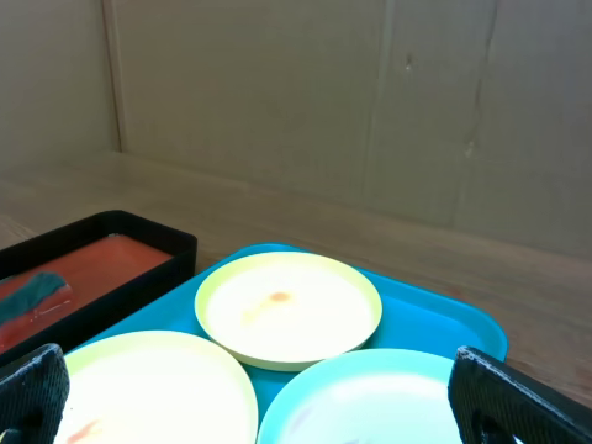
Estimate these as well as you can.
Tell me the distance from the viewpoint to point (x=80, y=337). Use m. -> As far as I can tell, point (x=80, y=337) is 0.355 metres from the camera.
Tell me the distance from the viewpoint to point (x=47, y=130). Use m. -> As far as I can tell, point (x=47, y=130) is 0.903 metres from the camera.
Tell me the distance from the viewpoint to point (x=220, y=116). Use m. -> As far as I can tell, point (x=220, y=116) is 0.786 metres from the camera.
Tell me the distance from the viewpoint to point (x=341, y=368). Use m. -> As far as I can tell, point (x=341, y=368) is 0.327 metres from the camera.
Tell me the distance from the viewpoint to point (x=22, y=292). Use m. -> As far as I can tell, point (x=22, y=292) is 0.392 metres from the camera.
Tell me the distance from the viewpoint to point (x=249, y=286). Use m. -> As far as I can tell, point (x=249, y=286) is 0.450 metres from the camera.
